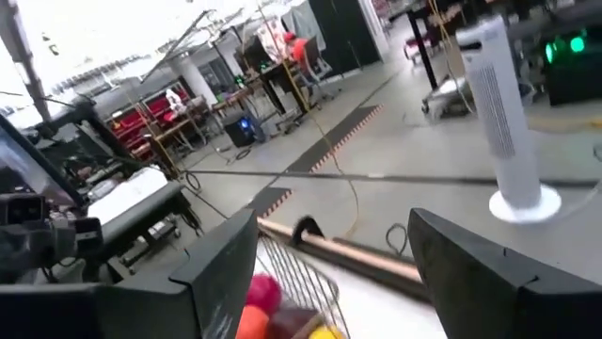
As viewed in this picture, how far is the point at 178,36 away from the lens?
171.97 inches

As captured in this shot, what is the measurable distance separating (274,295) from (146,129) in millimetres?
4530

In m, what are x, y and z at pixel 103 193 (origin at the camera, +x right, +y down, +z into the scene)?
(-0.847, 0.097, 1.296)

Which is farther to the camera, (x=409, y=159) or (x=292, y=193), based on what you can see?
(x=292, y=193)

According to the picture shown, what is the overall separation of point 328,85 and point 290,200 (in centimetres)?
326.0

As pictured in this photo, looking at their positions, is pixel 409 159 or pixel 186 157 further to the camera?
pixel 186 157

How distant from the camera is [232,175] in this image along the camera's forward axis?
4084mm

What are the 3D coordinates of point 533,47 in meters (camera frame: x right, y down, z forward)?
(1.685, -0.892, 2.185)

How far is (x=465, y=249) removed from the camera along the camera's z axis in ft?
0.24

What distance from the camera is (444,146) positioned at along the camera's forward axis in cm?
245.3

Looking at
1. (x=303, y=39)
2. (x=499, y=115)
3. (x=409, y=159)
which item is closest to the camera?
(x=499, y=115)

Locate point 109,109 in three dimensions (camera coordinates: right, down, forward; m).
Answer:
(-2.626, -0.835, 4.136)

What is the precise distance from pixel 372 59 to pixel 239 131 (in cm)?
250.9

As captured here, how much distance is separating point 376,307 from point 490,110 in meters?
1.12

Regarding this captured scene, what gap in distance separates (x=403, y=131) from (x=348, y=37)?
2619 mm

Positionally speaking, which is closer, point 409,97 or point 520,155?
point 520,155

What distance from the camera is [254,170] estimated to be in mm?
3852

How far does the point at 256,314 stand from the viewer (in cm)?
43.5

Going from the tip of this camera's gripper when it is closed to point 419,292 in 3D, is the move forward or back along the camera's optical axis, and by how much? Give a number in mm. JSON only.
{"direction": "forward", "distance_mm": 304}

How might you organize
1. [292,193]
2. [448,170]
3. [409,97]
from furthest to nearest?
[409,97] → [292,193] → [448,170]

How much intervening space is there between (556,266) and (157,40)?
4862mm

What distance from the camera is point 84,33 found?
3.65 m

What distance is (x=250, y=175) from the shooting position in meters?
3.77

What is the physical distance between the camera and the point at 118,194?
123.4 centimetres

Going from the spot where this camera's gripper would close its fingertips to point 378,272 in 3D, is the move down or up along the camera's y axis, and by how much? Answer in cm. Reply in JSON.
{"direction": "down", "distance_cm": 14.1}

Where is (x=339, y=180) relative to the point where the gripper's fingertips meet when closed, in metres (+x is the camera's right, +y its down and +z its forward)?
(0.329, 0.068, 2.649)

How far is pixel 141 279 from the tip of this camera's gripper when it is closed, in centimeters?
6.5
